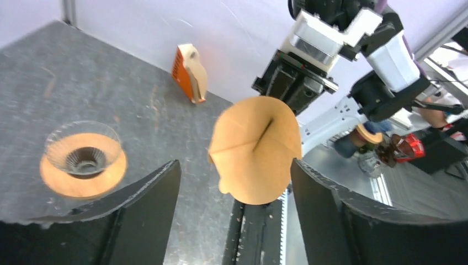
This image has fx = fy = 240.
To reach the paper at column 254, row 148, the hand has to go right.
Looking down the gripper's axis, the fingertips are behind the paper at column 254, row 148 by 7.5 centimetres.
